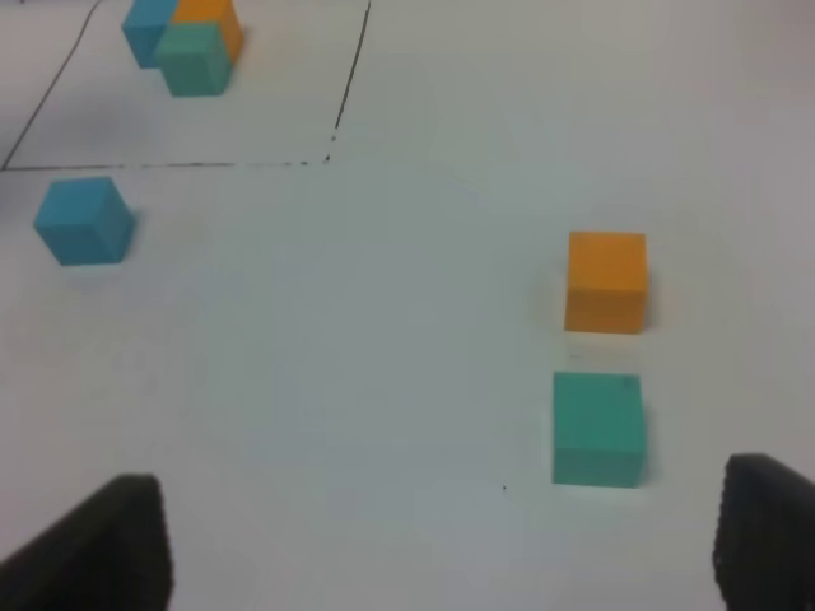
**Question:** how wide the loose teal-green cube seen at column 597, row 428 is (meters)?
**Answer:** About 0.042 meters.

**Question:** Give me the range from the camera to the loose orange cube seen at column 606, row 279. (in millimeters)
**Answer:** About 408 millimeters from the camera.

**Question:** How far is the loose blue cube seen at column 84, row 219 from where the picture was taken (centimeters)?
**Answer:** 47.6 centimeters or so.

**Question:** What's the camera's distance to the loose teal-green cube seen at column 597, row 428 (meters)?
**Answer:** Approximately 0.358 meters.

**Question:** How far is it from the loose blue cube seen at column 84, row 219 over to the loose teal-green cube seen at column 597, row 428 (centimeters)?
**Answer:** It's about 32.7 centimeters.

